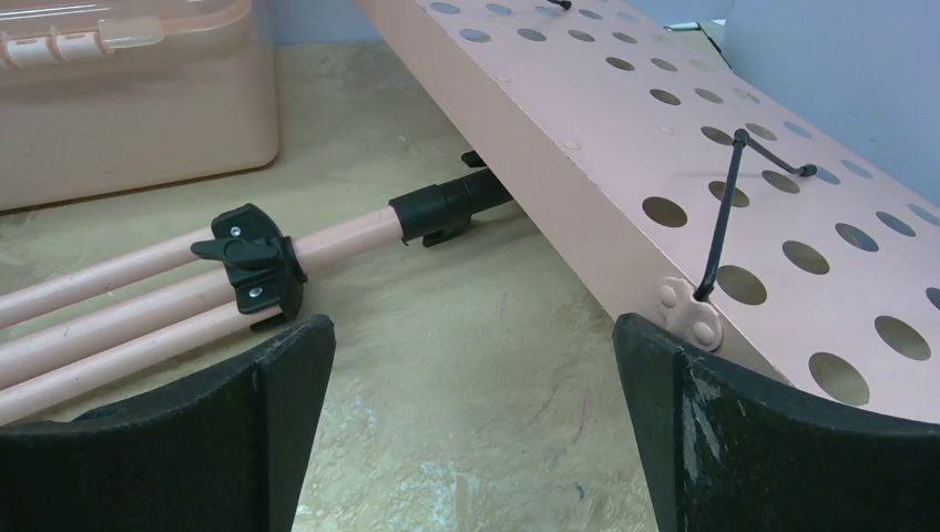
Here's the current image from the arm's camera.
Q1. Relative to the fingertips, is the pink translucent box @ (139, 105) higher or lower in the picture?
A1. higher

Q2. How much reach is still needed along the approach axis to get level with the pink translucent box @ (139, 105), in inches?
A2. ~6.0 inches

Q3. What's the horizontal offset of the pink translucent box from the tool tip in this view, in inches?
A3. left: 7.2 inches

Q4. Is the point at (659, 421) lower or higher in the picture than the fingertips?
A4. lower

